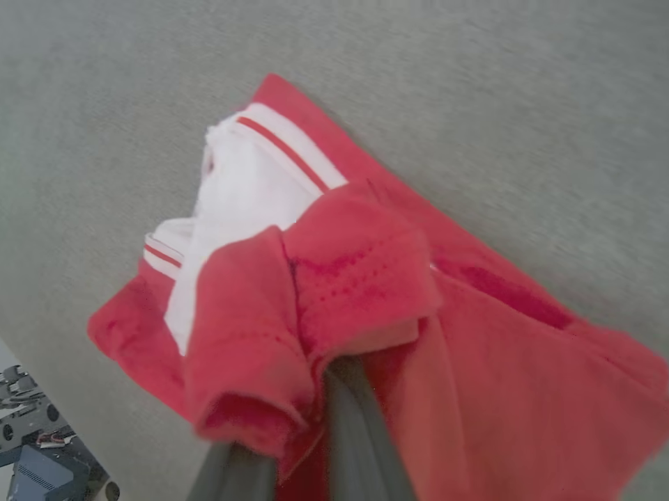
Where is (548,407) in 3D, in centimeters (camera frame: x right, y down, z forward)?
(8.4, 6.2, 14.3)

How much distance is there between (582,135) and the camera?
0.177 metres

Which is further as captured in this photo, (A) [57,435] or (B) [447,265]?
(A) [57,435]

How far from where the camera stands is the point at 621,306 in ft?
0.535

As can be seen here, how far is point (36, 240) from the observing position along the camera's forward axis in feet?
0.787

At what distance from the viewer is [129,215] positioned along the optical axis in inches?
8.47

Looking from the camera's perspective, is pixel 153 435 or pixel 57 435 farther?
pixel 57 435

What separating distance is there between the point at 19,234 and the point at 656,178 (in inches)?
16.16

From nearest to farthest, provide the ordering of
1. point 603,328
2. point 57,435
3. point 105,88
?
point 603,328 → point 105,88 → point 57,435

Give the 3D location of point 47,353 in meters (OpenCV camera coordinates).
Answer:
(-0.217, 0.079, 0.233)

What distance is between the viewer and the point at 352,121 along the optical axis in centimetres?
19.4

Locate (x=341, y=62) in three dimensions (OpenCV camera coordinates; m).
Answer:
(0.004, -0.110, 0.201)

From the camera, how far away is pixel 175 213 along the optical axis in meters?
0.207

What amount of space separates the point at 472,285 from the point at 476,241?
0.067ft

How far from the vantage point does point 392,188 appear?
0.581 feet

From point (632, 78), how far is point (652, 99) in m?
0.014

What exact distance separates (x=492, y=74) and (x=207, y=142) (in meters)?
0.160

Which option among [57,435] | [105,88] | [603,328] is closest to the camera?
[603,328]

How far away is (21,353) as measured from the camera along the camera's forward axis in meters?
0.239

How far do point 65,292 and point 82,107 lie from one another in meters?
0.140

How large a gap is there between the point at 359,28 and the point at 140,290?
205 mm

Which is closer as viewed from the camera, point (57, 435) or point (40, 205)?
point (40, 205)

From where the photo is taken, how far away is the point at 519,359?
147mm
